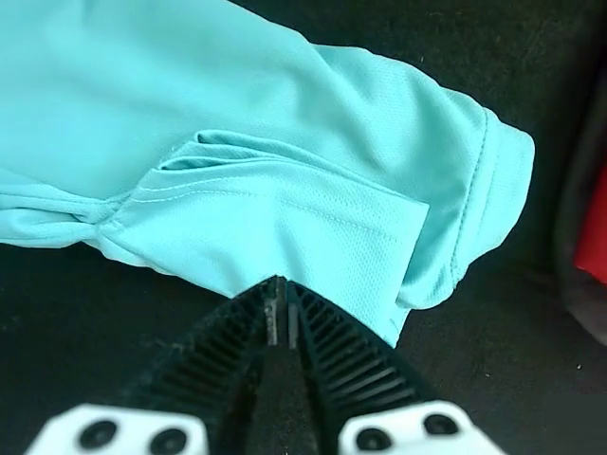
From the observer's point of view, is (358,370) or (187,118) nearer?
(358,370)

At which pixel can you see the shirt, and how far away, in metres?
(238,124), 0.178 metres

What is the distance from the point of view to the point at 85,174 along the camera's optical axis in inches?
7.11

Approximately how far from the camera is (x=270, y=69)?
0.175 m

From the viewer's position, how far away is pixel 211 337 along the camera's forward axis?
0.102 m

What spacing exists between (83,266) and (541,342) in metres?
0.241

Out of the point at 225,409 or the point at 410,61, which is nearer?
the point at 225,409

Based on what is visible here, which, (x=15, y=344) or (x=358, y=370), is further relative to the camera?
(x=15, y=344)

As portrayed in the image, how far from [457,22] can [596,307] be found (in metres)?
0.141

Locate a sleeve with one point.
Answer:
(474, 190)

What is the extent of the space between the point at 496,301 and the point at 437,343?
0.038m

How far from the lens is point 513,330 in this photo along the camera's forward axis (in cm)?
23.2

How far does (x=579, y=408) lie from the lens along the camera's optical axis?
24.8cm

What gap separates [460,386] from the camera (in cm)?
23.9

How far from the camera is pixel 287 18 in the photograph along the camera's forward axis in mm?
186

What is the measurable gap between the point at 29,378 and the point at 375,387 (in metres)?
0.214

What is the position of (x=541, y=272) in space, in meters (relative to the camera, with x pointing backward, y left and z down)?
(-0.223, -0.125, 0.026)

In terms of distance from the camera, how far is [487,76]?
0.196 meters

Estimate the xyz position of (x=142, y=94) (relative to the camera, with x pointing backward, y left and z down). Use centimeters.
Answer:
(-17.8, 6.4, -5.2)
